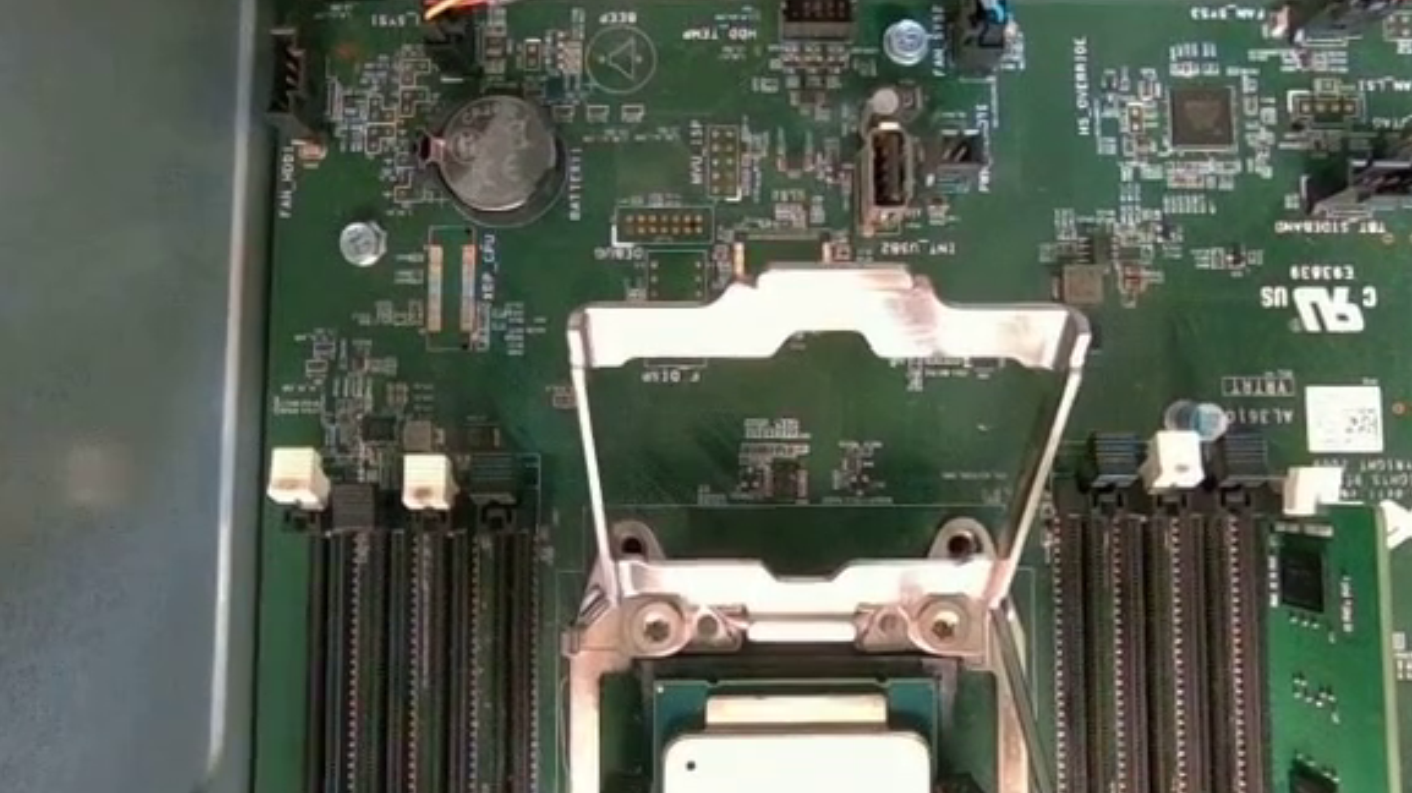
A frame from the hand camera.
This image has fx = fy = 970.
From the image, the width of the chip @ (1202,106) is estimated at 1.1 cm.
